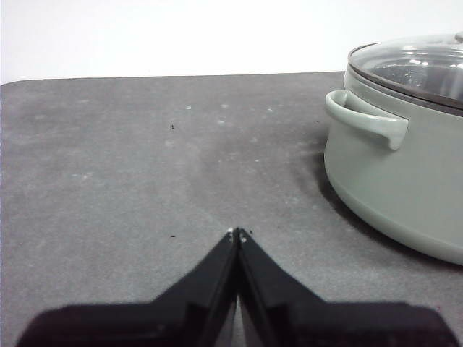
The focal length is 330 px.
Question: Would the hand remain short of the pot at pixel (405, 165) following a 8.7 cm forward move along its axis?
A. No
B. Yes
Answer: B

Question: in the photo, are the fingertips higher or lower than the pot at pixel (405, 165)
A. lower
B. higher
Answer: A

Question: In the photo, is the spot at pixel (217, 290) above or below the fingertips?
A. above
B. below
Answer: B

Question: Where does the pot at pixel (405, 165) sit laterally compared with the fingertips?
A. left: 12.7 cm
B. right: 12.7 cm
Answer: B

